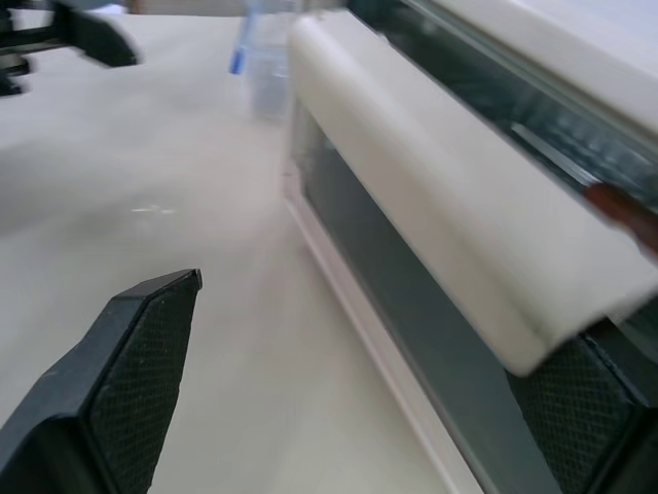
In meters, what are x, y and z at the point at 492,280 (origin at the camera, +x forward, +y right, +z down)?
(0.075, 0.031, 0.006)

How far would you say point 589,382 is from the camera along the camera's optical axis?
0.065m

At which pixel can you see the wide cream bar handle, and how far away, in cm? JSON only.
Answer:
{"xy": [442, 196], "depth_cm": 8.9}

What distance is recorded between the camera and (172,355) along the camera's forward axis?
0.269 ft

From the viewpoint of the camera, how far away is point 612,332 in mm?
65

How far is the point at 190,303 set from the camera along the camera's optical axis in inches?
3.76

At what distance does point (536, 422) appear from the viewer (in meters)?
0.077

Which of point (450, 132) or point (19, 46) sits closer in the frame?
point (450, 132)

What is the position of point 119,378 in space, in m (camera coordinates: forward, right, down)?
(0.062, -0.032, 0.020)

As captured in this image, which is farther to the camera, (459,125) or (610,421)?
(459,125)

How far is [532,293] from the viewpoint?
0.071 m

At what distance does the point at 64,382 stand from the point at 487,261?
7.2cm

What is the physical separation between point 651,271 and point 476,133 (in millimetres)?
46

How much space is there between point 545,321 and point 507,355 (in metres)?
0.012

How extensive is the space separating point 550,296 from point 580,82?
0.068m

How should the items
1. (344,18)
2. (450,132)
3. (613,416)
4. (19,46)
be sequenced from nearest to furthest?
(613,416)
(450,132)
(344,18)
(19,46)

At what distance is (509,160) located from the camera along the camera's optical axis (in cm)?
8.9

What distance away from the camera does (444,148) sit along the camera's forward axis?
9.4 cm
